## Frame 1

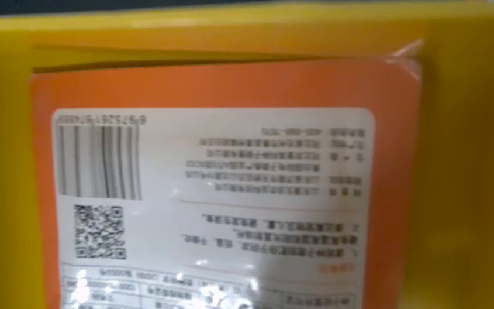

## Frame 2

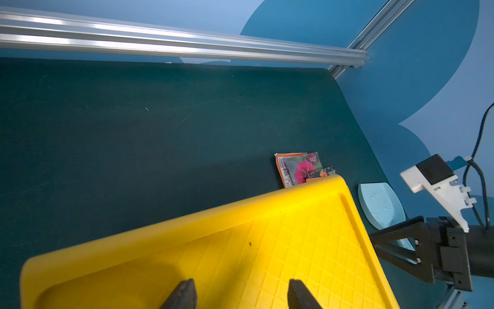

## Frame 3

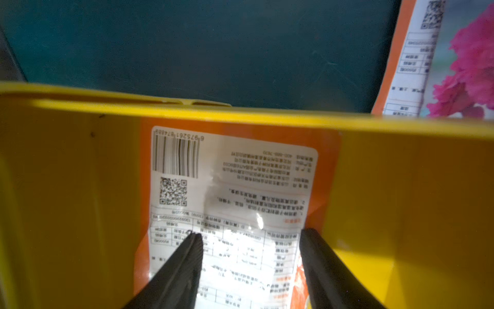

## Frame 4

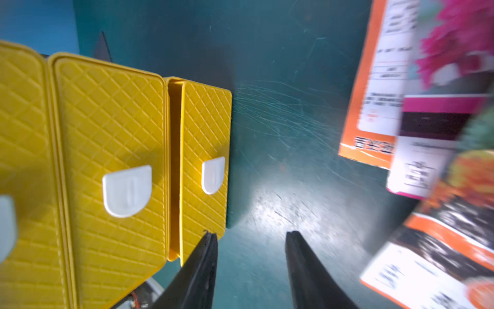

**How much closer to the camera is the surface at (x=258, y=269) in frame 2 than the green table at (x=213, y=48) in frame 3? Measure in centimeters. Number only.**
5.3

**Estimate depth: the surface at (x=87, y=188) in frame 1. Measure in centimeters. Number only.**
12.1

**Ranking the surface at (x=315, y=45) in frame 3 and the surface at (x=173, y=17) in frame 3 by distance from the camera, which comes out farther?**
surface at (x=173, y=17) in frame 3

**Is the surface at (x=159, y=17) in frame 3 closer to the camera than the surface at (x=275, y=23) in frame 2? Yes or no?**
Yes

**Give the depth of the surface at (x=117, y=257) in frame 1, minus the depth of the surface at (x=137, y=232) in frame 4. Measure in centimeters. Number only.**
-3.2

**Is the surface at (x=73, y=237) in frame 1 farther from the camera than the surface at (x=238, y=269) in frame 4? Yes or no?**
No

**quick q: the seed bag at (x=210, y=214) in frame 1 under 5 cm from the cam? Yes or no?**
No

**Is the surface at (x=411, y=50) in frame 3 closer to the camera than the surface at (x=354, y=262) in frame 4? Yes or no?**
Yes

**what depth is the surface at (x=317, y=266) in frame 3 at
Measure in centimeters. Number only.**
7.7

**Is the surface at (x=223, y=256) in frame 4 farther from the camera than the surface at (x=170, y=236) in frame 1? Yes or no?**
Yes

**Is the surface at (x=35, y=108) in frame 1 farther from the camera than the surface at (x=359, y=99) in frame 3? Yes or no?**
No

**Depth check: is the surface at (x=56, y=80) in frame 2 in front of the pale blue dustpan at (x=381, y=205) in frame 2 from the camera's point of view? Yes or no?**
Yes

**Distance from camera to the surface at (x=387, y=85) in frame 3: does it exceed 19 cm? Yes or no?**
No

